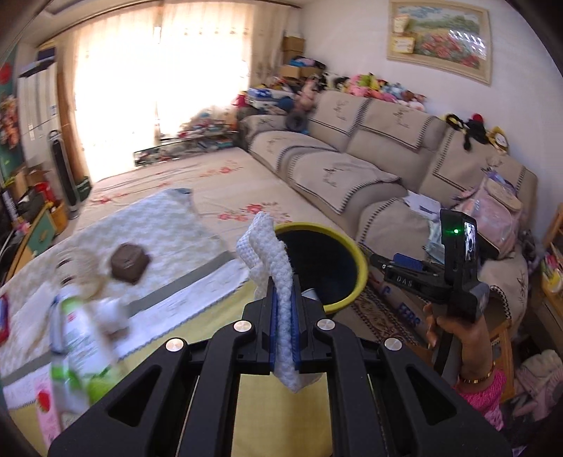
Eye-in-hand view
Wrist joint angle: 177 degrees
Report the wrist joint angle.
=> The wrist joint angle is 177 degrees.
What distance separates the spot at pixel [94, 251] from the camera?
=> ~317 millimetres.
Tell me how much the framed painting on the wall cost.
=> Can't tell from the photo.
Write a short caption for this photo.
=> Gripper holding a white cloth in a cluttered living room
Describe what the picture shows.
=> A black gripper holds a crumpled white cloth above a cluttered table, with a beige sofa, stuffed toys, a framed painting and a bright curtained window behind it, while a hand at the right grips a second black device.
